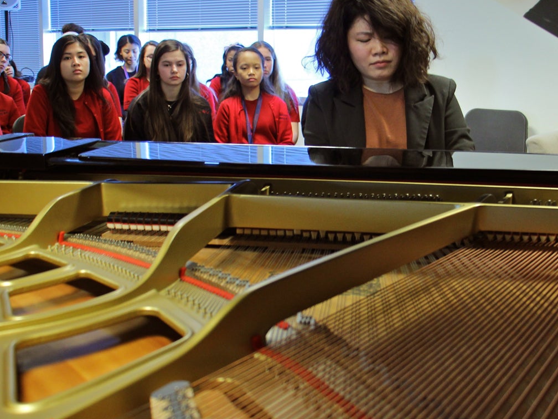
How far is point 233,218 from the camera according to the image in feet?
5.66

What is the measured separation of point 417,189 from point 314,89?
127 cm

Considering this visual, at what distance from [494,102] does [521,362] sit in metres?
5.71

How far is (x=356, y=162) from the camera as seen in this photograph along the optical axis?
2.01m

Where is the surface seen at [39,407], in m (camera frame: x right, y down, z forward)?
(-0.28, 0.24, 0.85)

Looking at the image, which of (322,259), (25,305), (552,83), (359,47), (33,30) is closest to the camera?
(322,259)

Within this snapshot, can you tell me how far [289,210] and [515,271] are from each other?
57 centimetres

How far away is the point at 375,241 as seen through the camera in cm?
126

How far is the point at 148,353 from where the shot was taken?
1103 mm

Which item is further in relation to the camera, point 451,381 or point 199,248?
point 199,248

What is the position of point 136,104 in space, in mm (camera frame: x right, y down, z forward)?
(-923, -690, 4591)

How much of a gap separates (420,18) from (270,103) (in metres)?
2.06

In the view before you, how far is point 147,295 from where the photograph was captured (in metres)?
1.36

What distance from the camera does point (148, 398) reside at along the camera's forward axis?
2.99 feet

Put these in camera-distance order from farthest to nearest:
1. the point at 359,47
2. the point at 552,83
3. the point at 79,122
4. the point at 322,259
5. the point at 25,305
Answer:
the point at 552,83, the point at 79,122, the point at 359,47, the point at 25,305, the point at 322,259

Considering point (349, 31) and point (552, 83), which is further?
point (552, 83)

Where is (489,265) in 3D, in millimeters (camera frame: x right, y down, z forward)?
(480, 128, 1501)

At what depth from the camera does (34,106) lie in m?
4.27

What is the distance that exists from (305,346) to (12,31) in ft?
38.3

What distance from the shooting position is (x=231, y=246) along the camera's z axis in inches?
70.3

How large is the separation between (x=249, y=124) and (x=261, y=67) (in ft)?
1.34

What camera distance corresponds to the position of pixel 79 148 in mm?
2308

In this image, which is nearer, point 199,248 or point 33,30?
point 199,248
